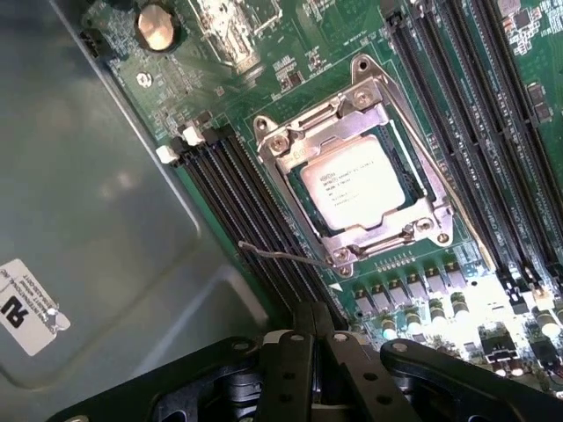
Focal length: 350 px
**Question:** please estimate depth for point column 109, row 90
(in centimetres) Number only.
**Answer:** 18.7

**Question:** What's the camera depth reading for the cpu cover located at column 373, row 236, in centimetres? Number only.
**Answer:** 18.0

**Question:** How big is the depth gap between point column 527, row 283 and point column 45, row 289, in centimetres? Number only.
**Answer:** 4.3

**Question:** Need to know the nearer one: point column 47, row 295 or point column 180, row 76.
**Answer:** point column 47, row 295

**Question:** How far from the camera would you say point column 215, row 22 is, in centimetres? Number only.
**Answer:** 16.4

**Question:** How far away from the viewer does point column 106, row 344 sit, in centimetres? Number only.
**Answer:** 13.4

